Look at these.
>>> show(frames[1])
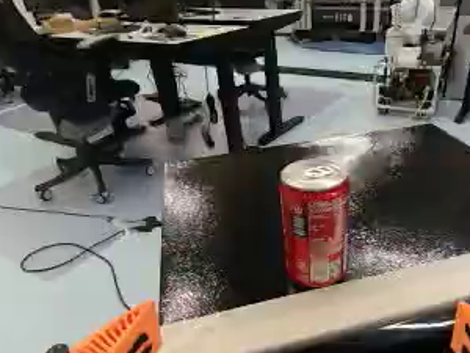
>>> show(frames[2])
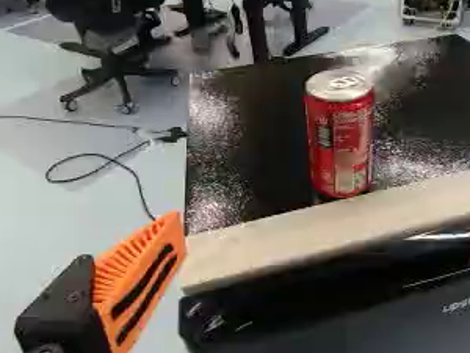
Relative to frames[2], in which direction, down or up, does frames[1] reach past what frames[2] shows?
Up.
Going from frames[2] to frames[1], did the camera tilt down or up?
Up.
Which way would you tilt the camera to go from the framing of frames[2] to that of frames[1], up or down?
Up.
